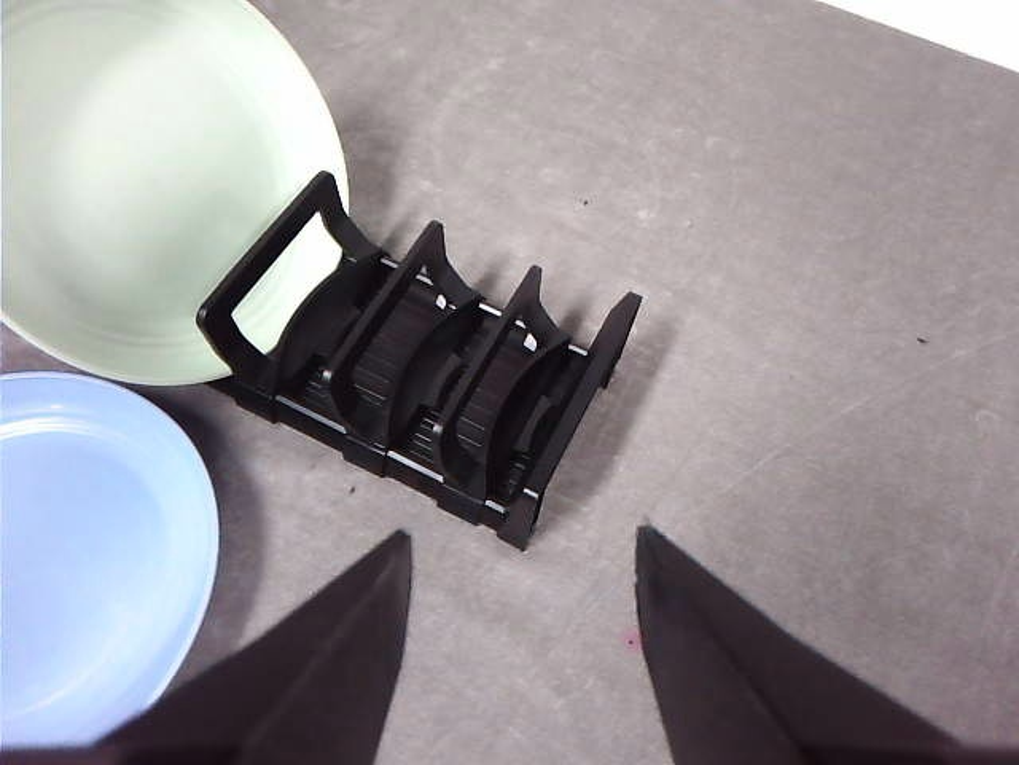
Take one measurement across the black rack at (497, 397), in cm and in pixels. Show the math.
Real size ≈ 17.5 cm
Opposite edges: (245, 253), (578, 421)
Apparent size = √((578 − 245)² + (421 − 253)²) = 373 px
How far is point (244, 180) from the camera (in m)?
0.389
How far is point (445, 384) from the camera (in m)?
0.392
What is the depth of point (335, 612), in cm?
9.2
